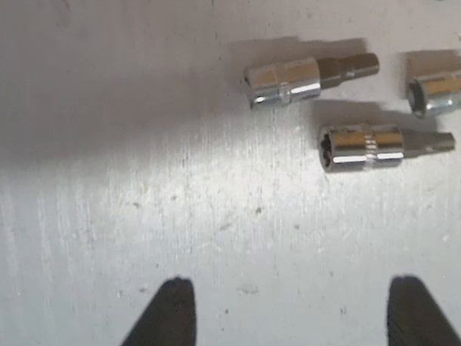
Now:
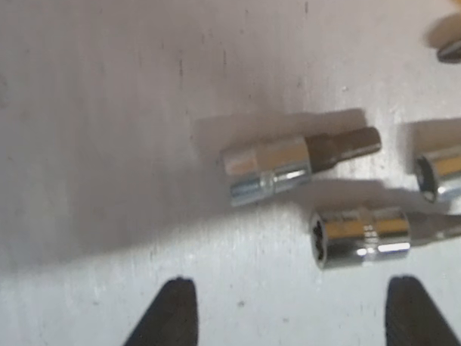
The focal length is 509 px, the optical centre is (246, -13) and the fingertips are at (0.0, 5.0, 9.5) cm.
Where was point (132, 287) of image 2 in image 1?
[166, 190]
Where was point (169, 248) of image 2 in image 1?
[198, 156]
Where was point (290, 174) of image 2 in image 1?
[304, 87]
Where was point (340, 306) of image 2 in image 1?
[344, 214]
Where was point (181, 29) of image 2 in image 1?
out of view
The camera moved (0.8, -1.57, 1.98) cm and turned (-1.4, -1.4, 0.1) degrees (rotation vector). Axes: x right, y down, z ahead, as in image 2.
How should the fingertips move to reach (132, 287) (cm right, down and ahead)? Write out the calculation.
Same point in image 1: (166, 190)
Lens distortion: small
With the camera's turn undone = (166, 190) rotated by (1.4, 1.4, -0.1) degrees = (180, 175)
Parallax in y = 175 − 287 = -112 px
Pixels from centre = 175 − (-13) = 188 px
Depth = (focal length × move down − pixels from centre × move ahead) / parallax = (509 × (-1.57) − 188 × 1.98) / (-112) = (-799.13 − 372.24) / (-112) = -1171.37 / (-112) = 10.5 cm
Right of the camera ≈ -2.4 cm
Down from the camera ≈ 5.8 cm
Offset = (right, down, depth) − fingertips = (-2.4, 5.8, 10.5) − (0.0, 5.0, 9.5) = (-2.4, 0.8, 1.0) cm
Between the fingers? maybe
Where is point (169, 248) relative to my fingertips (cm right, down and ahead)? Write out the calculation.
Same point in image 1: (198, 156)
Lens distortion: small
With the camera's turn undone = (198, 156) rotated by (1.4, 1.4, -0.1) degrees = (211, 142)
Parallax in y = 142 − 248 = -106 px
Pixels from centre = 142 − (-13) = 155 px
Depth = (focal length × move down − pixels from centre × move ahead) / parallax = (509 × (-1.57) − 155 × 1.98) / (-106) = (-799.13 − 306.9) / (-106) = -1106.03 / (-106) = 10.4 cm
Right of the camera ≈ -1.6 cm
Down from the camera ≈ 5.0 cm
Offset = (right, down, depth) − fingertips = (-1.6, 5.0, 10.4) − (0.0, 5.0, 9.5) = (-1.6, 0.0, 0.9) cm
Between the fingers? maybe
